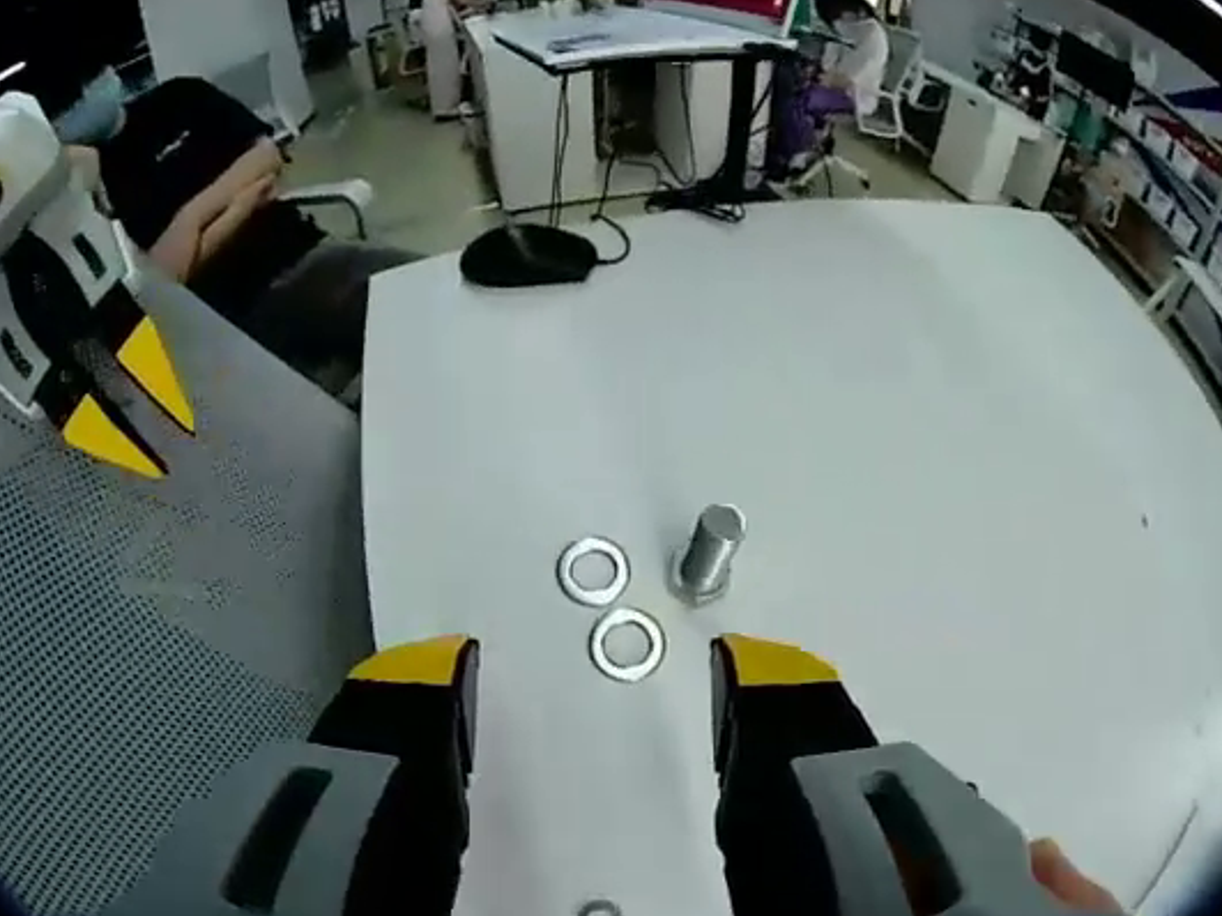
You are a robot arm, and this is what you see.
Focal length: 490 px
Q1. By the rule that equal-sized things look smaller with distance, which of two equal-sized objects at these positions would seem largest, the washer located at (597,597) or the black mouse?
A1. The washer

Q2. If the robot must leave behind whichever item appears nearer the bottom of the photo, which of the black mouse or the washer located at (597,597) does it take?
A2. The black mouse

